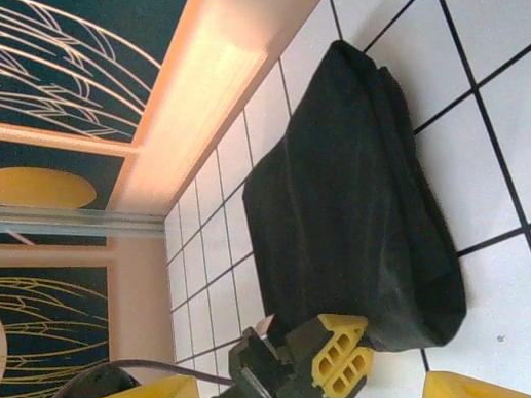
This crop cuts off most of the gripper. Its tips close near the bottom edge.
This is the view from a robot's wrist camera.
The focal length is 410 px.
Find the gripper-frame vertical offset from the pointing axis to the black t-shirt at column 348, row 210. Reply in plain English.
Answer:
It's 4.0 centimeters down in the gripper's frame.
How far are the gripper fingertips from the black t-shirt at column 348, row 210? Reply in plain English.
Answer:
22.2 centimeters in a straight line.
